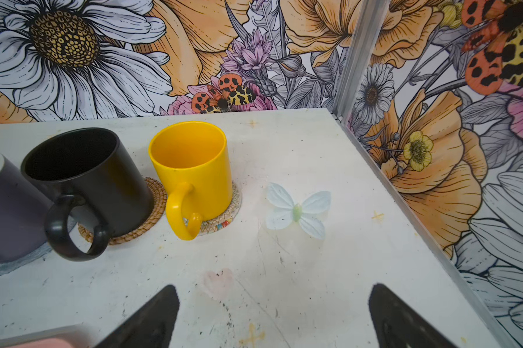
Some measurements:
To face the yellow cup head-on, the hand should translate 7.6 cm left and 1.4 cm up.
The left-right offset of the rattan coaster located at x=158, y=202 with respect to the end effector is 16.4 cm left.
Depth-wise, along the approach, the yellow cup lies in front of the fingers by 11.7 cm.
